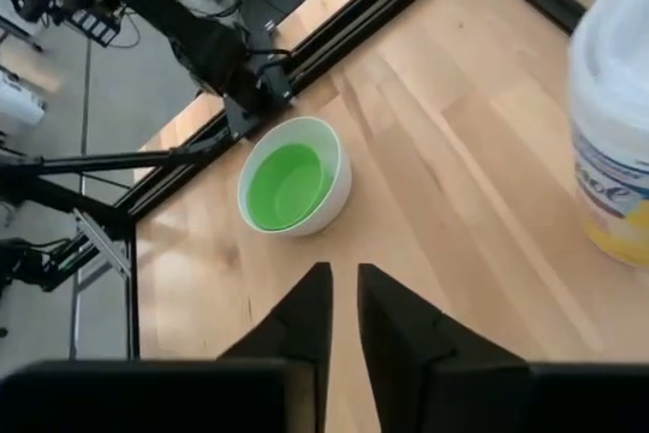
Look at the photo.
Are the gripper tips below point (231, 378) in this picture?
No.
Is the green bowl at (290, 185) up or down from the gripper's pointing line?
It's down in the gripper's frame.
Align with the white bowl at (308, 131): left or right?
Left, judging by the image.
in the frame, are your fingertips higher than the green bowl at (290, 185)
No.
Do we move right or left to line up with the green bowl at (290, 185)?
Left, no doubt.
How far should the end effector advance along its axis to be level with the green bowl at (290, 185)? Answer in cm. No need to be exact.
43 cm or so.
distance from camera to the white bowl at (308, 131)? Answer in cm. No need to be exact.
52 cm from the camera.
